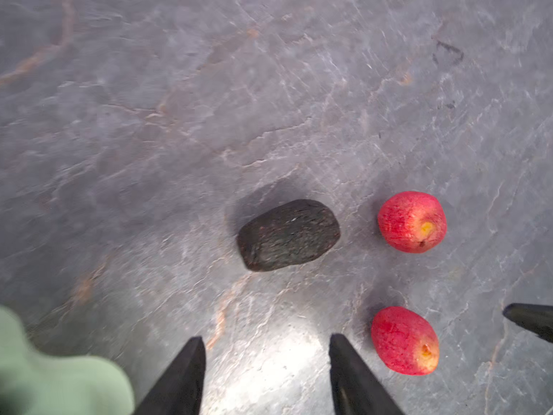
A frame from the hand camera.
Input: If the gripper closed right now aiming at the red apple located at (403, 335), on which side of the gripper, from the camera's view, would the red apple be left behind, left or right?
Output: right
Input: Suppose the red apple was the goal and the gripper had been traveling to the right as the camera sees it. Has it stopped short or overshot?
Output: stopped short
